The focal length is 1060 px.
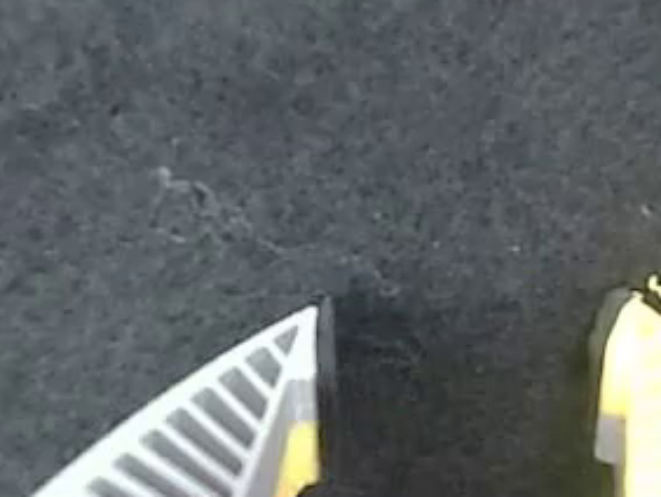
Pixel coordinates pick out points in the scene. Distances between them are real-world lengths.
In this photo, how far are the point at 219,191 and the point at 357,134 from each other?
16 mm

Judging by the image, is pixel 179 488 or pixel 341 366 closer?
pixel 179 488

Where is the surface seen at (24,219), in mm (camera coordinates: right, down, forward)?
(-33, -3, 116)

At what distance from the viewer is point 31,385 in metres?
0.123

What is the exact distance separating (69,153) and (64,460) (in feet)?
0.119

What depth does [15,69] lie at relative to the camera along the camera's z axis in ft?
0.363

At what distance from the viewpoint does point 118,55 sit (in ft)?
0.359

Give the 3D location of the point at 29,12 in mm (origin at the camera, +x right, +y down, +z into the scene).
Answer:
(-30, -24, 109)

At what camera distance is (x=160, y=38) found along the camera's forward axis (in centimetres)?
10.9

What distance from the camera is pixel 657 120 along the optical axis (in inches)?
4.24

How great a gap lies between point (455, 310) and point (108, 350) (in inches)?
1.52

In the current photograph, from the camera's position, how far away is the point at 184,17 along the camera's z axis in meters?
0.108

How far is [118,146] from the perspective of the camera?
0.370 feet

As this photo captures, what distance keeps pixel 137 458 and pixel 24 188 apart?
34 mm

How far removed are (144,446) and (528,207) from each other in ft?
0.149

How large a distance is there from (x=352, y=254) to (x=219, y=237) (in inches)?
0.57

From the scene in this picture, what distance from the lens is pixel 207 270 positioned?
117mm

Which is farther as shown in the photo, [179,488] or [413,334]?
[413,334]

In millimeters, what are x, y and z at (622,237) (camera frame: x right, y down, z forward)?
(31, -1, 112)

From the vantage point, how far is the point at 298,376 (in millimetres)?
107

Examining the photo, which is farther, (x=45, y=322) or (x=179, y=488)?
(x=45, y=322)
